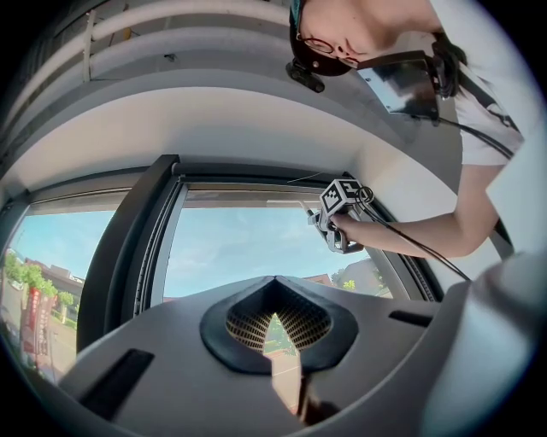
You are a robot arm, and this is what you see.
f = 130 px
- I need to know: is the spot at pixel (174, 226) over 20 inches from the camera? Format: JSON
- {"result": false}
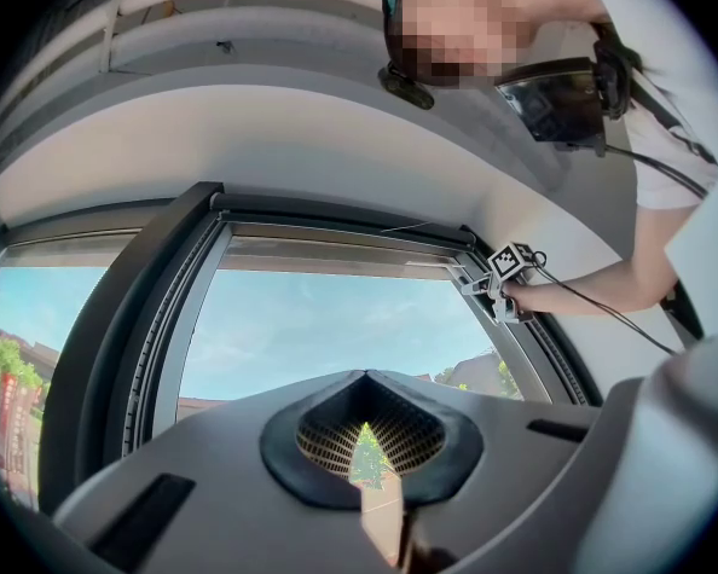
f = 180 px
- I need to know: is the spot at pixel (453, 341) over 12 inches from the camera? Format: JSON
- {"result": true}
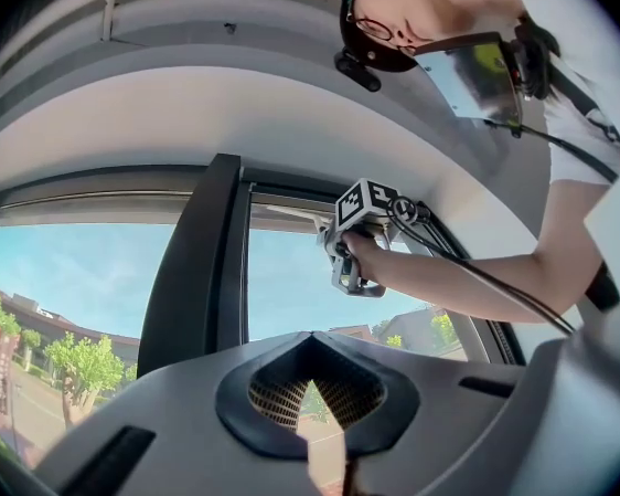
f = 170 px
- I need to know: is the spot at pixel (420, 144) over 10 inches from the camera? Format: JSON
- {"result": true}
